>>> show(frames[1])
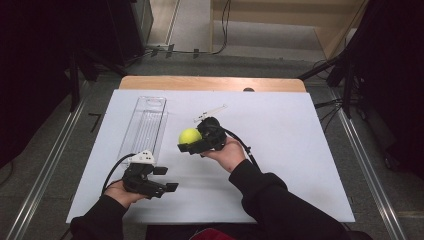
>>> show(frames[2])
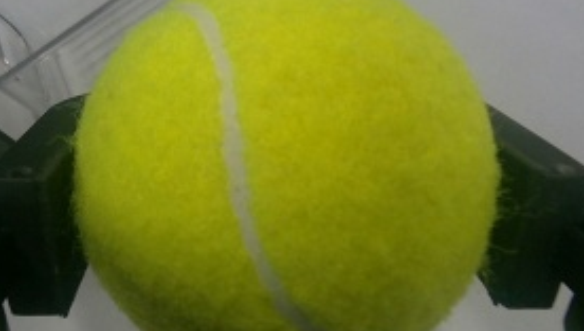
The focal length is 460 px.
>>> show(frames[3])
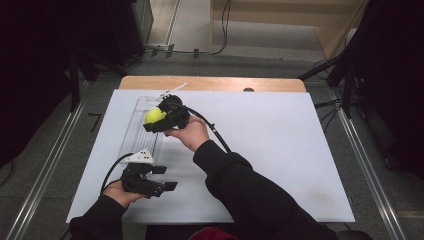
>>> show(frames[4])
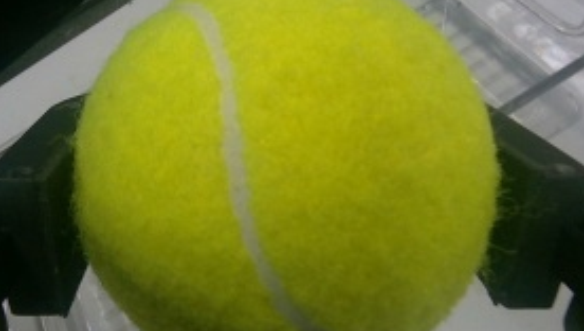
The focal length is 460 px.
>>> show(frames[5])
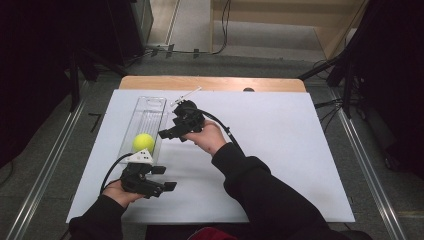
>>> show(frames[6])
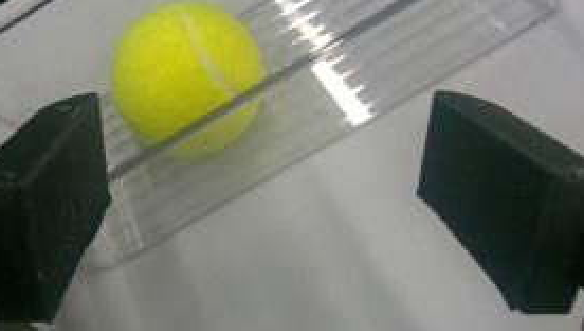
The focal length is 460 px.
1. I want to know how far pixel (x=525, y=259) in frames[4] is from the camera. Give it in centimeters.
Close to 8.3cm.
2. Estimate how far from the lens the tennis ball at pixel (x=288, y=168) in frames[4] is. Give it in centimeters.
Approximately 5.7cm.
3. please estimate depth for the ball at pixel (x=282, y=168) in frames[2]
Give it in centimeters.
5.7cm.
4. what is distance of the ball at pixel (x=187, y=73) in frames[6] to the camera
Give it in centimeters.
About 18.2cm from the camera.
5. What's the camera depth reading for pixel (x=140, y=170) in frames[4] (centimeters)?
The depth is 5.9cm.
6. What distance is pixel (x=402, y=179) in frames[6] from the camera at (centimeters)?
I'd say 20.8cm.
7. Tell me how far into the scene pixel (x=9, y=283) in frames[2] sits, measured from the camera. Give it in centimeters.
7.2cm or so.
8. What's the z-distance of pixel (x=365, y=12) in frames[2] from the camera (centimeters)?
Pixel (x=365, y=12) in frames[2] sits about 6.6cm away.
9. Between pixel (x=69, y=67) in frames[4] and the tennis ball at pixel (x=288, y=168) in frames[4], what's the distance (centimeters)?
Looks like 28.6cm.
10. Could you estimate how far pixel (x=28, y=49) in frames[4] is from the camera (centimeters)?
It's roughly 111.5cm from the lens.
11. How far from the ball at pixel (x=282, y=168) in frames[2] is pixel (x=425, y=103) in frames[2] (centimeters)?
Just about 2.2cm.
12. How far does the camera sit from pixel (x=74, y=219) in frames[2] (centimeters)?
It's about 7.2cm away.
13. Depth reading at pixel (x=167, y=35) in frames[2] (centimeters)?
I'd say 6.3cm.
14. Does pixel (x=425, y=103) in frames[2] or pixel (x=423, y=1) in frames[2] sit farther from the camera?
My answer is pixel (x=423, y=1) in frames[2].
